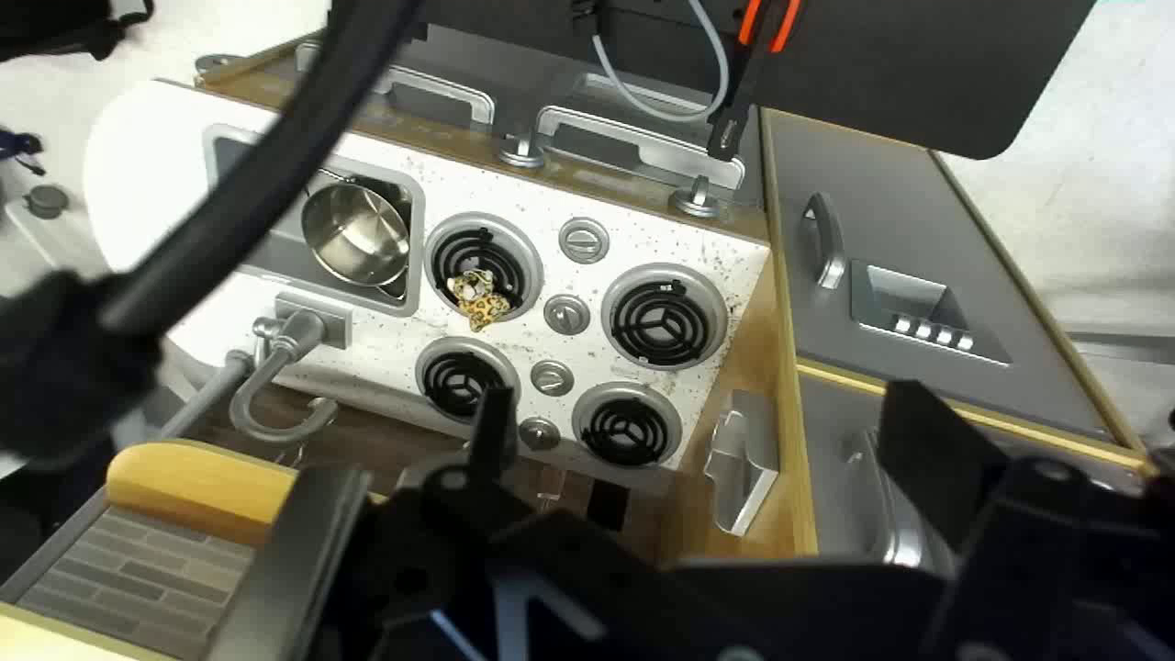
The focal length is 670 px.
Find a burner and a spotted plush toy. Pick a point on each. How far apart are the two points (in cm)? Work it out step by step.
Burner: at (663, 301), depth ~ 69.5 cm
Spotted plush toy: at (483, 304), depth ~ 73.0 cm
Gap across the image ~ 19.1 cm
Depth gap = 73.0 - 69.5 = 3.5 cm
Straight-line distance = sqrt(gap across the image**2 + depth gap**2) = sqrt(19.1**2 + 3.5**2) = 19.4 cm
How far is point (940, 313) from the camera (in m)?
0.60
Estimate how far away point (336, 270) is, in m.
0.78
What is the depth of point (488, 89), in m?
0.77
